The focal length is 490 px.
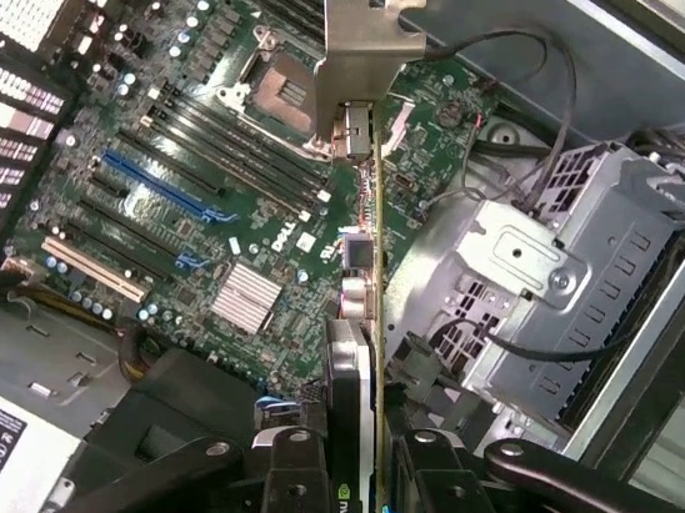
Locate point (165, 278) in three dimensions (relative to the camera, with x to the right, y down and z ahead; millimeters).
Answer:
(-139, 18, 381)

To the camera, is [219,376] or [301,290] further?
[301,290]

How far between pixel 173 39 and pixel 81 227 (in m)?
0.163

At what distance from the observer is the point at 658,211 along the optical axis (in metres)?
0.325

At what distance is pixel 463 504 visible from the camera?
8.1cm

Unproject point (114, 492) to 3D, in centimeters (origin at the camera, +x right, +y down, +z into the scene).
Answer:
(-3.9, 4.1, 8.3)

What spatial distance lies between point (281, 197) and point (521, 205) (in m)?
0.177

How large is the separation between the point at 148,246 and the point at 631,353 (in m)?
0.337

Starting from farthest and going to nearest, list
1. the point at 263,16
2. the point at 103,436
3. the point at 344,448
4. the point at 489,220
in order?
1. the point at 263,16
2. the point at 489,220
3. the point at 103,436
4. the point at 344,448

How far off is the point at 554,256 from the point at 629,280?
55 mm

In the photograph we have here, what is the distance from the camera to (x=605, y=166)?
1.076 ft

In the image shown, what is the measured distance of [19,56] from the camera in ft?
1.037

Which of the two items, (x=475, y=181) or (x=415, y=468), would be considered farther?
(x=475, y=181)

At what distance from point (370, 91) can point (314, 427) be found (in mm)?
88

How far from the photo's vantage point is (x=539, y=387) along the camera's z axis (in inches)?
13.18

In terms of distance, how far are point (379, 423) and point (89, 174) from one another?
34.2 cm

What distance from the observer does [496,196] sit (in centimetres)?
41.7

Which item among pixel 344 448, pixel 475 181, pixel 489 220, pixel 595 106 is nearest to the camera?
pixel 344 448

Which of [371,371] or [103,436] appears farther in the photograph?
[103,436]

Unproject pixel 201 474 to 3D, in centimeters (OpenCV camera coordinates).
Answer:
(-2.6, 4.1, 9.0)

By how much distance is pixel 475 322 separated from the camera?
0.344m

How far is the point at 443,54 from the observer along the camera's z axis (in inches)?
14.11

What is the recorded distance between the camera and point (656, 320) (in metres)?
0.269
